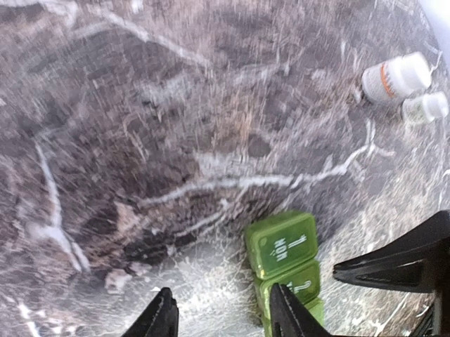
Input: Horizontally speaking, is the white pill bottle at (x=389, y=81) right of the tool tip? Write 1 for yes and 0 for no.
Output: 1
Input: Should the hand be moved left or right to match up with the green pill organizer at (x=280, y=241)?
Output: Going by the photo, right.
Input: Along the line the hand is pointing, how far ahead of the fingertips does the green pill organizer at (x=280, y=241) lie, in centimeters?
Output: The green pill organizer at (x=280, y=241): 3 cm.
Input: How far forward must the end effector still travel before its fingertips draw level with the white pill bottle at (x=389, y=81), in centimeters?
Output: 11 cm.
